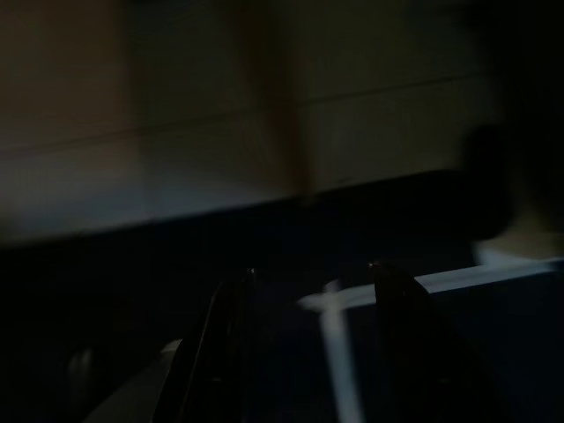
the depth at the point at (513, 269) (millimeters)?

598

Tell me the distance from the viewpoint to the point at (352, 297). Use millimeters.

577

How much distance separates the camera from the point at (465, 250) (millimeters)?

598

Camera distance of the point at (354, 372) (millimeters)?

558

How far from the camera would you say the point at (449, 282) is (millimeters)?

587

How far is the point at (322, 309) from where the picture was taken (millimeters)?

572

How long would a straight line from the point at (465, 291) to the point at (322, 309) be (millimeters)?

241

